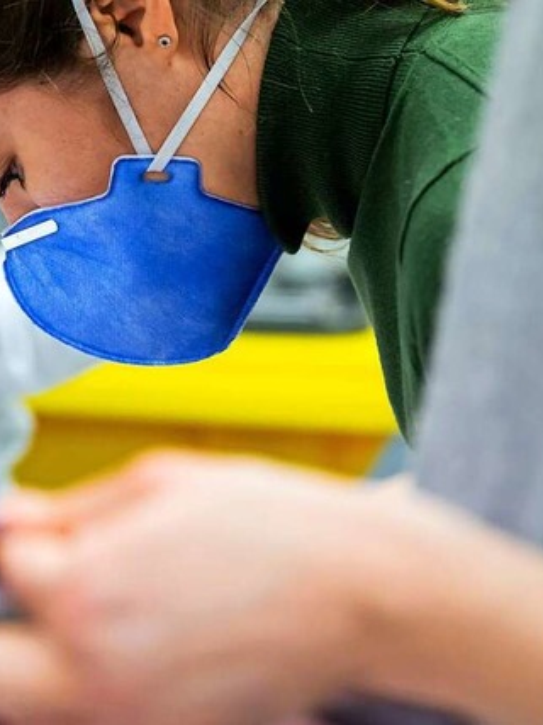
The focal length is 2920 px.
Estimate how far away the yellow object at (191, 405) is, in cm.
194.5
